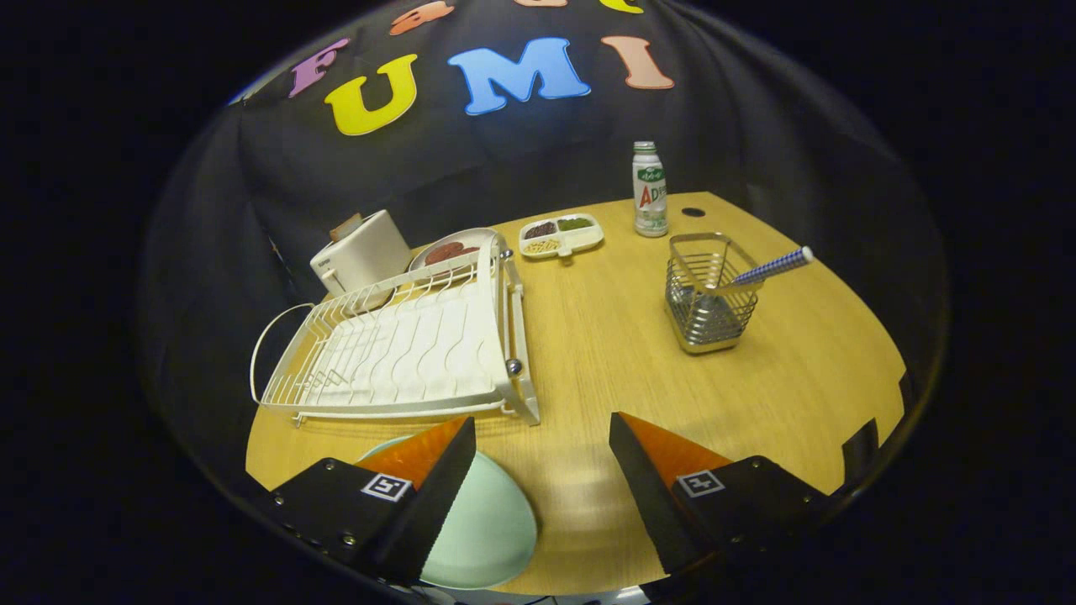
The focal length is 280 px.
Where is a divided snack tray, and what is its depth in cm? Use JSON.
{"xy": [562, 236], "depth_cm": 48.2}
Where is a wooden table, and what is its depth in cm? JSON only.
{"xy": [605, 353], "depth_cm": 27.3}
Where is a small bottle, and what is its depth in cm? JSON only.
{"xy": [650, 190], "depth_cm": 37.3}
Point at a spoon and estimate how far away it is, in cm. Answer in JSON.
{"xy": [768, 266], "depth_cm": 15.3}
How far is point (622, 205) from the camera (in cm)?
59.1
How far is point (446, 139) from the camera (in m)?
0.581
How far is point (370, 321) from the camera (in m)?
0.414
